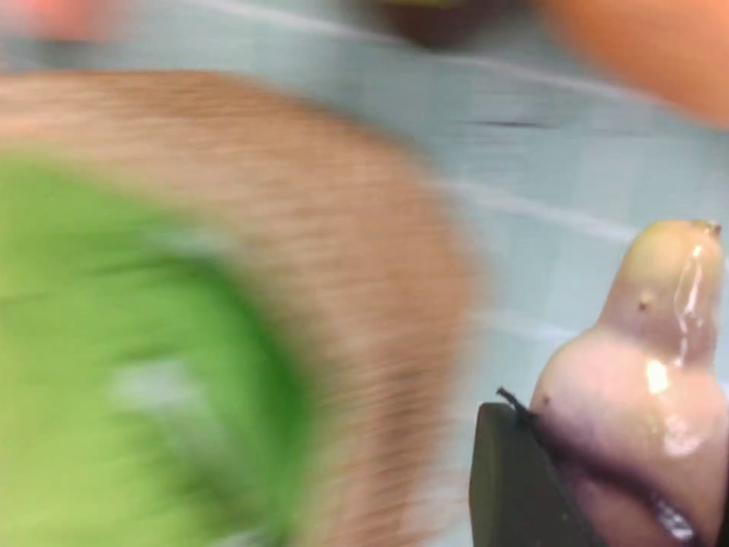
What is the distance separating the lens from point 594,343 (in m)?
0.108

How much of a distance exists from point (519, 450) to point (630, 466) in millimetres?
16

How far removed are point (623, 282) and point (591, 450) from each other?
0.026 metres

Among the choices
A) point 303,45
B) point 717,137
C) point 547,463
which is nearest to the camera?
point 547,463

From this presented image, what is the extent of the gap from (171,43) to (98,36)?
0.038 metres

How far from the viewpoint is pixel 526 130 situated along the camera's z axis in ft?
0.955

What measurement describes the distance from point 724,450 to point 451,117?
0.225 metres

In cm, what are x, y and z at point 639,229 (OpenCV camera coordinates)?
(10.9, -1.8, 27.9)

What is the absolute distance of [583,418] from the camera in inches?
4.12

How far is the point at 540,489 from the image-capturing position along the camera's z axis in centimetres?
9.1

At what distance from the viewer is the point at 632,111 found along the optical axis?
27.1 cm

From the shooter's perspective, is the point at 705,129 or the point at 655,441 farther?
the point at 705,129

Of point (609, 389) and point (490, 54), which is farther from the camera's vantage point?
point (490, 54)

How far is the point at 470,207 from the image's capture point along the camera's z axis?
0.309m

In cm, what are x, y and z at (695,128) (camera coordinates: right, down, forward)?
(12.3, -5.4, 26.2)

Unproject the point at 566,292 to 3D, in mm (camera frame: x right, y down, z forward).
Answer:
(86, 8, 299)

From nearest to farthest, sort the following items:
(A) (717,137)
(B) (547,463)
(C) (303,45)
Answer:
(B) (547,463) → (A) (717,137) → (C) (303,45)

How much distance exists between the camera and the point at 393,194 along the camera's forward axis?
0.193 m

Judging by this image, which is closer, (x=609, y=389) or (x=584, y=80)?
(x=609, y=389)

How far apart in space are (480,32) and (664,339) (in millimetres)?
217

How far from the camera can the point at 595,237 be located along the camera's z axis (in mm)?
288

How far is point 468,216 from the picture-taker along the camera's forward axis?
31.0 centimetres
